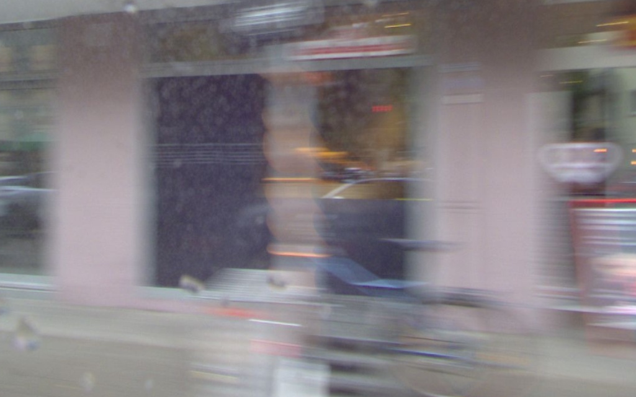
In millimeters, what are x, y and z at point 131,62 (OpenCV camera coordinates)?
(-1922, -1343, 6036)

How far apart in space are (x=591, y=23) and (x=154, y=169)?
7.14 metres

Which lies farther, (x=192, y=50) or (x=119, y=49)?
(x=192, y=50)

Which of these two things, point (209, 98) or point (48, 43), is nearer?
point (209, 98)

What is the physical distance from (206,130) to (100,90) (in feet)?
4.12

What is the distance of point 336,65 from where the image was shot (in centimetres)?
568

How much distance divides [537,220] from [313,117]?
14.2m

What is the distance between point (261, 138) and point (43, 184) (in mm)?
7783

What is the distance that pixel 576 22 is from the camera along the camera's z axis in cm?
949

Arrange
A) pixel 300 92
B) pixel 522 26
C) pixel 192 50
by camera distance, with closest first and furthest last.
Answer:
pixel 300 92, pixel 522 26, pixel 192 50

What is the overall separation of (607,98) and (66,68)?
15.6m

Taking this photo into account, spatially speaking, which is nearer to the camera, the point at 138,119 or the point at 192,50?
the point at 138,119

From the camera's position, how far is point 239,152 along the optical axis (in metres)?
5.92

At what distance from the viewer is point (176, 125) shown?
5984 millimetres

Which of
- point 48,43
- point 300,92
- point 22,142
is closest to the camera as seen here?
point 300,92

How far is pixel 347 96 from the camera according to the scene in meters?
12.4

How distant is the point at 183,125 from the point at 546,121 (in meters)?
3.30

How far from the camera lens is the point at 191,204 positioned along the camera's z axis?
599 centimetres

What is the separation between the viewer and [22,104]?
11.8m

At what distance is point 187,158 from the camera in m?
6.00

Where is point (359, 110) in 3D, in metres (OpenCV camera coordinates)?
(0.80, -1.71, 12.36)

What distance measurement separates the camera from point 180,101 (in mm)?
5932

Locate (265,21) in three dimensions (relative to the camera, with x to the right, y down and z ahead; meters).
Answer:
(-0.27, -0.87, 3.06)
